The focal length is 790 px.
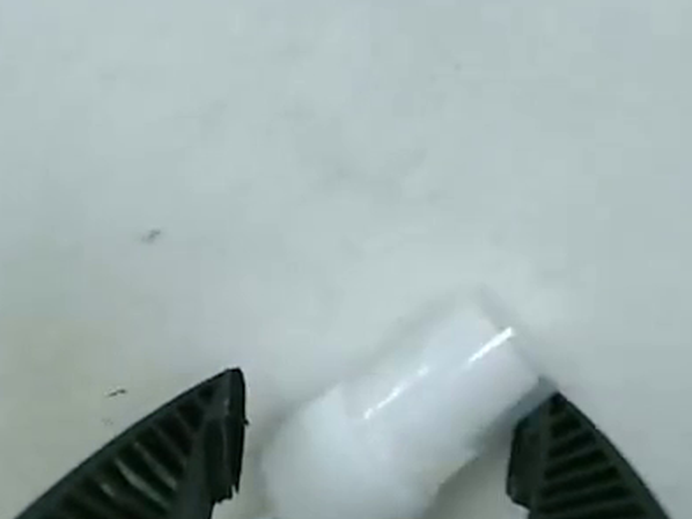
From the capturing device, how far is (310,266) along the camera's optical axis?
141 mm

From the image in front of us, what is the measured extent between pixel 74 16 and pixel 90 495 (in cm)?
8.4

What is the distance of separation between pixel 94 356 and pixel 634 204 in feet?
0.326

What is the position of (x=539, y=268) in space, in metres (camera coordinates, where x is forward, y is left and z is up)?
(0.134, -0.032, -0.002)

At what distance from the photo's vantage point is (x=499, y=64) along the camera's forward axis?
129 millimetres

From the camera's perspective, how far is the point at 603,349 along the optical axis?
135 mm

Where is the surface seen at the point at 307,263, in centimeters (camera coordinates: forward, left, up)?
(14.1, 0.7, -0.1)

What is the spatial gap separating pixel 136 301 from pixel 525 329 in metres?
0.070

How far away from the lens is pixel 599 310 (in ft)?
0.439

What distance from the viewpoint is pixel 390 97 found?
13.4cm

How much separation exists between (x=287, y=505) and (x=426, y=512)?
26 mm

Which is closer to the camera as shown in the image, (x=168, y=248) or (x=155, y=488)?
(x=155, y=488)

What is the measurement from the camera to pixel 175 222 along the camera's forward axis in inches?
5.62

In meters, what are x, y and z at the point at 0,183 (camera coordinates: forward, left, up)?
(0.145, 0.064, 0.014)

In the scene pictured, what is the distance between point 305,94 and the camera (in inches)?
5.35

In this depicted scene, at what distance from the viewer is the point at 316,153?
0.138 metres

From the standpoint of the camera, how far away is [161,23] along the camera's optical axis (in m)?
0.138

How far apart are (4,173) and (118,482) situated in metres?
0.070

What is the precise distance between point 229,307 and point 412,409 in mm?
38
